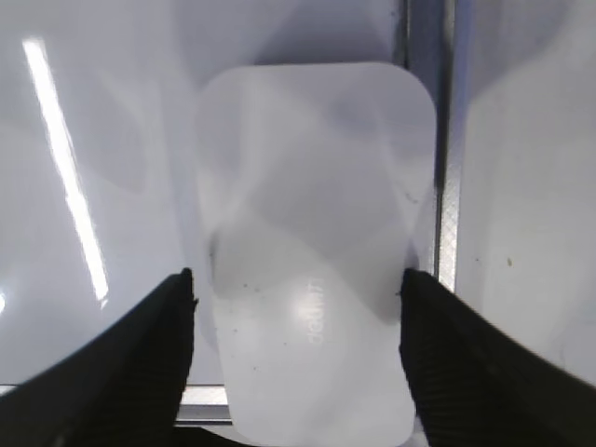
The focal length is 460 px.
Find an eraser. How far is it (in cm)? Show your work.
Position in the image: (317, 234)
Edge pixels: (209, 254), (409, 254)
Size in the image = 409 − 209 = 200 px
True size ≈ 5.6 cm
Distance = focal length × true size ÷ size in the image = 460 × 5.6 ÷ 200 = 12.9 cm
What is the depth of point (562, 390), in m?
0.069
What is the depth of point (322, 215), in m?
0.122
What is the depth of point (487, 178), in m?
0.151
